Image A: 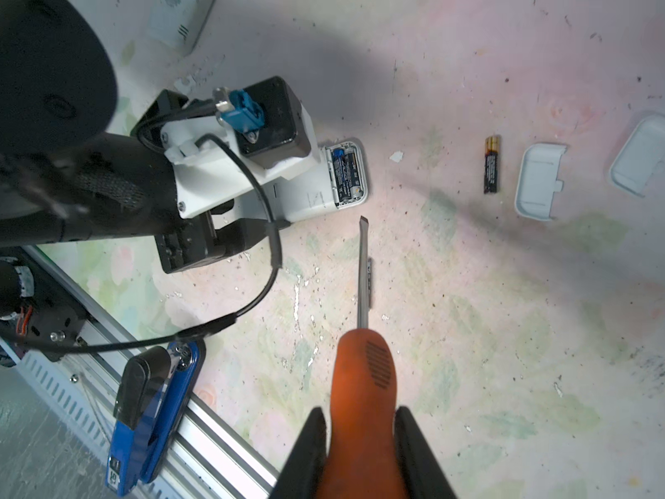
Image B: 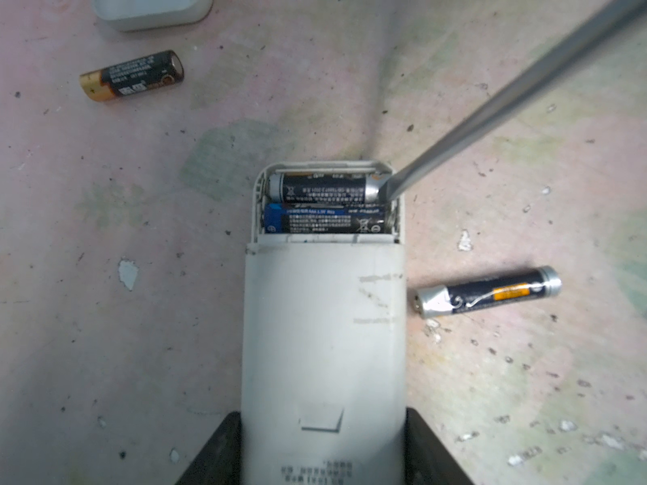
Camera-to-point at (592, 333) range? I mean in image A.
0.206 metres
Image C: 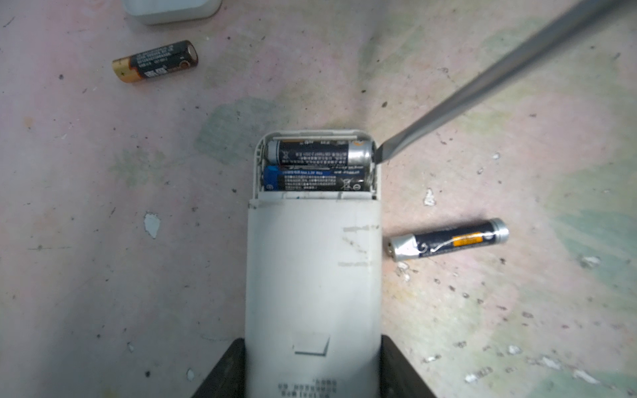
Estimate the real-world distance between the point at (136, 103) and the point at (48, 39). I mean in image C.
0.078 metres
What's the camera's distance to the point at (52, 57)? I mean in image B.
0.139 metres
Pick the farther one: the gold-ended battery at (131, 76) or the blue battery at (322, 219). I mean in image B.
the gold-ended battery
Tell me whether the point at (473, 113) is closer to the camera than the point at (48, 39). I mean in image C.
yes
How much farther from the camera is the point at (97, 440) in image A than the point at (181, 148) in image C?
0.224 metres
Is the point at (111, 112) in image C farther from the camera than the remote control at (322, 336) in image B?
yes
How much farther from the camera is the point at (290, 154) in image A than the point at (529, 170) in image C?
0.055 metres
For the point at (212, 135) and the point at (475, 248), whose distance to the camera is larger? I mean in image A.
the point at (475, 248)
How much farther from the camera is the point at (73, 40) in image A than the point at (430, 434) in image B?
0.023 metres
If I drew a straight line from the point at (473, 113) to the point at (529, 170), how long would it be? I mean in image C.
0.032 metres
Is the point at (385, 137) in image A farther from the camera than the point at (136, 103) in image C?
yes
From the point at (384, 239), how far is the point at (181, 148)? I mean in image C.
0.112 metres
